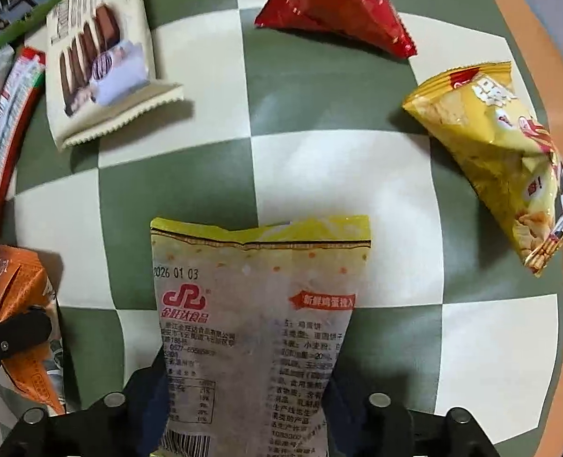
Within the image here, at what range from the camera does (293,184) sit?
0.117m

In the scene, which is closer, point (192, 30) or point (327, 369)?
point (327, 369)

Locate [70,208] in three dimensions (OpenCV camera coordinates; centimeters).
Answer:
(-11.3, -1.5, 12.7)

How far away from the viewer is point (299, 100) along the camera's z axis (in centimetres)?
11.8

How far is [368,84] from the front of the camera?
0.115m

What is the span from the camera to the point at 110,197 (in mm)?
125

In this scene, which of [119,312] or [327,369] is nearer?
[327,369]

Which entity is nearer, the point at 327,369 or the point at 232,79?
the point at 327,369

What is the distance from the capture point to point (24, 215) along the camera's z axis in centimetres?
13.0

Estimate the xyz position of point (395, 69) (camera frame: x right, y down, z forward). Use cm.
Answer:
(5.5, -7.6, 11.4)

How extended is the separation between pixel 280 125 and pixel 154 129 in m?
0.060

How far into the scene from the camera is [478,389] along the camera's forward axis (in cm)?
10.5

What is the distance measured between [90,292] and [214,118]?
0.108m

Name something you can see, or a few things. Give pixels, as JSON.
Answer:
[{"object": "red triangular packet", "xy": [332, 4]}, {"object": "pale yellow packet", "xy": [262, 326]}, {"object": "yellow chip bag", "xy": [501, 158]}]

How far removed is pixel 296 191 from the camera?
11.6 cm

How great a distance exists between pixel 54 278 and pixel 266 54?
166mm

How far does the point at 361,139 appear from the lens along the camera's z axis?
11.5 centimetres
